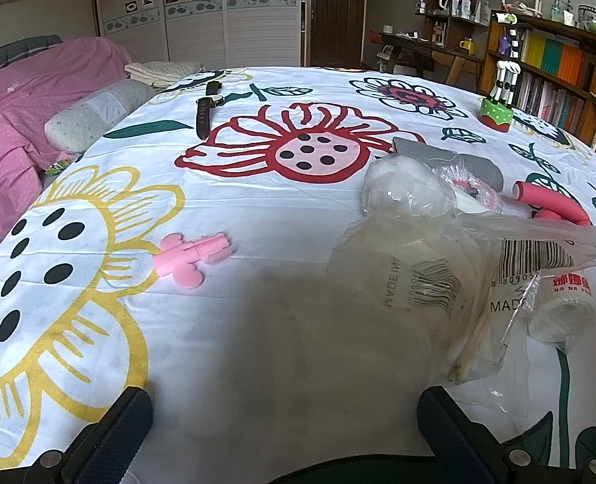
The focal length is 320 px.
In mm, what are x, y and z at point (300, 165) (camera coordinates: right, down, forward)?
(2, -54, 224)

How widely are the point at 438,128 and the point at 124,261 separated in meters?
0.31

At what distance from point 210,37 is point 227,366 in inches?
145.12

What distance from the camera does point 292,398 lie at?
0.343ft

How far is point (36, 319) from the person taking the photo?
0.402 ft

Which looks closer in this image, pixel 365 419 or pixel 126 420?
pixel 126 420

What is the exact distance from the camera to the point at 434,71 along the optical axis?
7.711 feet

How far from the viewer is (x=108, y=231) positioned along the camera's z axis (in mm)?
173

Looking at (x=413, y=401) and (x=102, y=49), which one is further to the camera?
(x=102, y=49)

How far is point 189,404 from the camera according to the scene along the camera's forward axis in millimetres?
100

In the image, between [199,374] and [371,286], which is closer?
[199,374]

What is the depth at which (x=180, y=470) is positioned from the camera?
0.08 meters

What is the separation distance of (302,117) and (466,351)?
0.834ft

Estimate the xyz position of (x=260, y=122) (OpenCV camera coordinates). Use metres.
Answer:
(-0.033, -0.111, 0.282)

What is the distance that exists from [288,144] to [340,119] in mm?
76

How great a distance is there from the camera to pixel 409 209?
15.2cm

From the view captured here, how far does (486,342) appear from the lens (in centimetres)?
9.2
